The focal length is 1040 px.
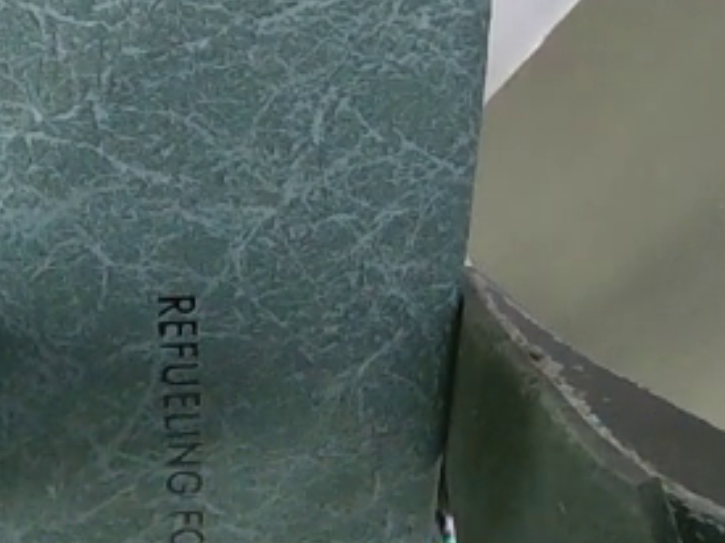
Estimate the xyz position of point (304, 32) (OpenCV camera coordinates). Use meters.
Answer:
(-0.006, -0.025, 0.105)

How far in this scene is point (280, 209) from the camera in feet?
0.376

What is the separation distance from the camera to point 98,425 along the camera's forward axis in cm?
12.3

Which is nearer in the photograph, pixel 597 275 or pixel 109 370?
pixel 109 370

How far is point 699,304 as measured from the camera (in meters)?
0.582

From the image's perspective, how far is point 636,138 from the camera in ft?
2.145

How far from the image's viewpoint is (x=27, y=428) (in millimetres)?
122

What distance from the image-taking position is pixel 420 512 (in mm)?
136

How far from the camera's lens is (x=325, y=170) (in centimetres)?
11.4

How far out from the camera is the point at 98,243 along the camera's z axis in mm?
112

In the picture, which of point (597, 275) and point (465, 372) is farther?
point (597, 275)

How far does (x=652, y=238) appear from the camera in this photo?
621 mm

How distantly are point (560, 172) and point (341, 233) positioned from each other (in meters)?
0.597

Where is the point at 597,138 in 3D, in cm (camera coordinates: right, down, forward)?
(14.9, -8.7, 67.9)

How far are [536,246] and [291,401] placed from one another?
577mm

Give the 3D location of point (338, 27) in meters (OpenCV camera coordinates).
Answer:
(-0.002, -0.025, 0.106)

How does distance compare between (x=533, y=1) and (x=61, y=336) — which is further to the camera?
(x=533, y=1)

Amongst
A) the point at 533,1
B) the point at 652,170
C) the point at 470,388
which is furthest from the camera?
the point at 533,1

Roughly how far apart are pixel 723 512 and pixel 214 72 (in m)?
0.062

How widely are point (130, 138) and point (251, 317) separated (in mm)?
26

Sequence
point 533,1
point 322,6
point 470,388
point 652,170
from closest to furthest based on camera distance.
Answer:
point 322,6 → point 470,388 → point 652,170 → point 533,1

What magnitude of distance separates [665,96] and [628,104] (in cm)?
2.8
